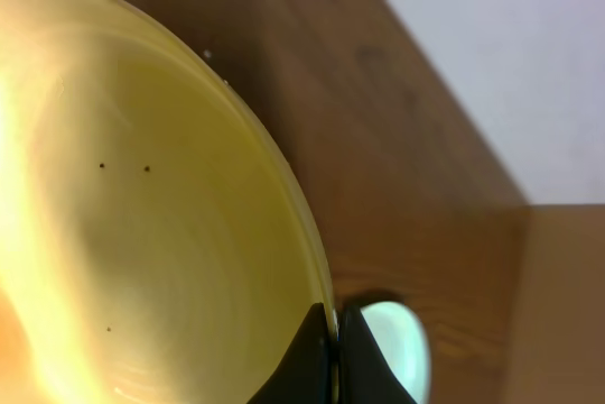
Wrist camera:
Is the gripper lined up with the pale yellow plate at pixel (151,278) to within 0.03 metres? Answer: Nope.
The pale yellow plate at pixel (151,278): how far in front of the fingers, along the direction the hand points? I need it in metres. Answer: 0.022
